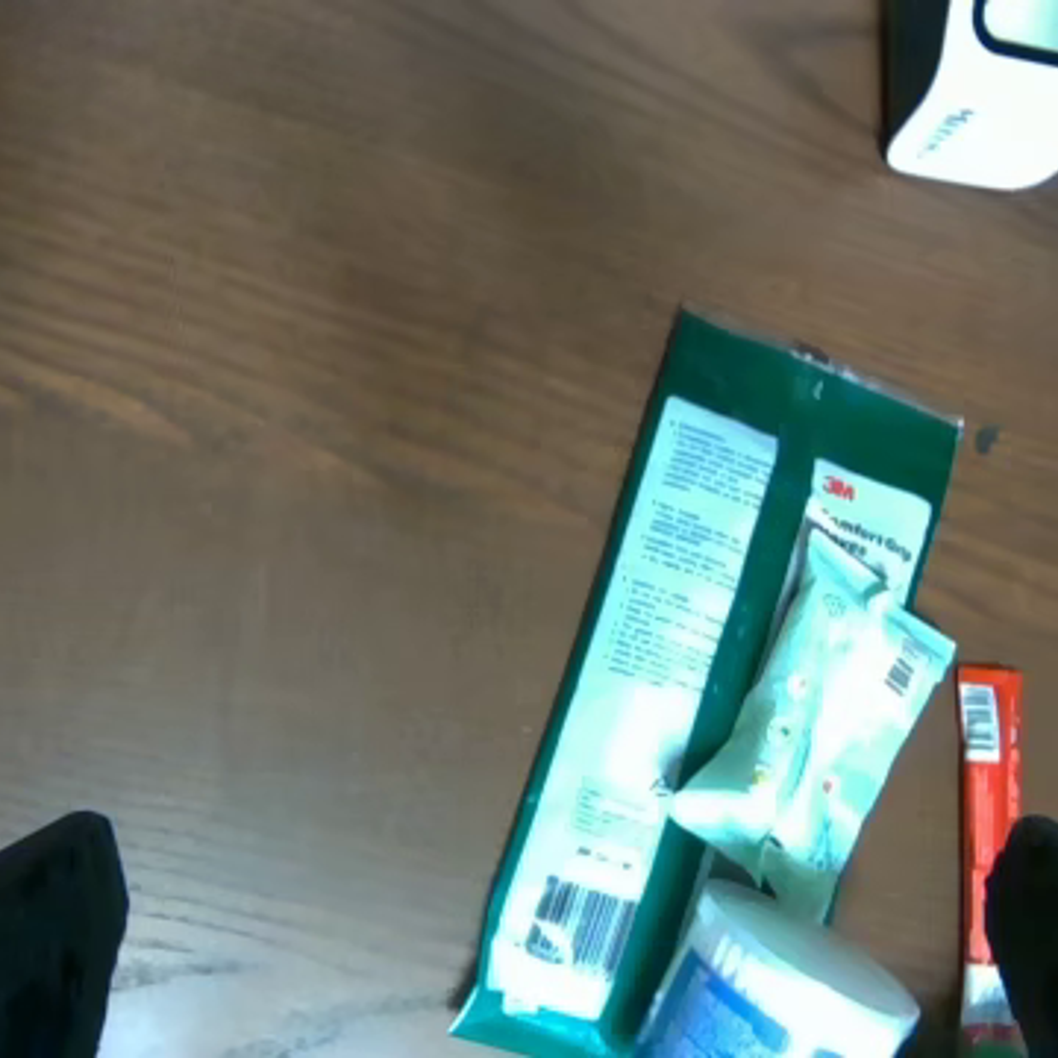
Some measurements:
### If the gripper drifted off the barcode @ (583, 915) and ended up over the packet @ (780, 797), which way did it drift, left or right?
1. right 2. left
1.

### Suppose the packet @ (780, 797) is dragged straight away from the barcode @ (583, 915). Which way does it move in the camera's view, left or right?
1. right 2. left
1.

